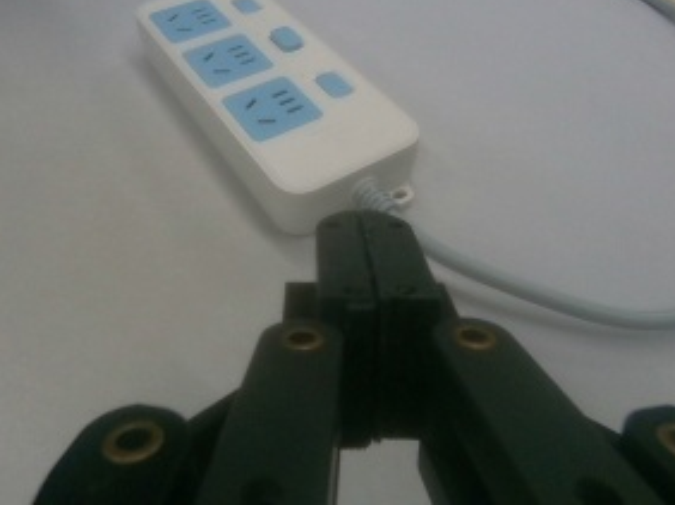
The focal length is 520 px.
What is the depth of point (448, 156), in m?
0.255
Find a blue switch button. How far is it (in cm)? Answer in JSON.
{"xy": [286, 39], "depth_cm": 25.9}
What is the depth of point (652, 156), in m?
0.259
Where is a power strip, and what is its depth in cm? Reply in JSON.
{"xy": [307, 130], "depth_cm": 22.0}
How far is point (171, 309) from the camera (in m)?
0.200
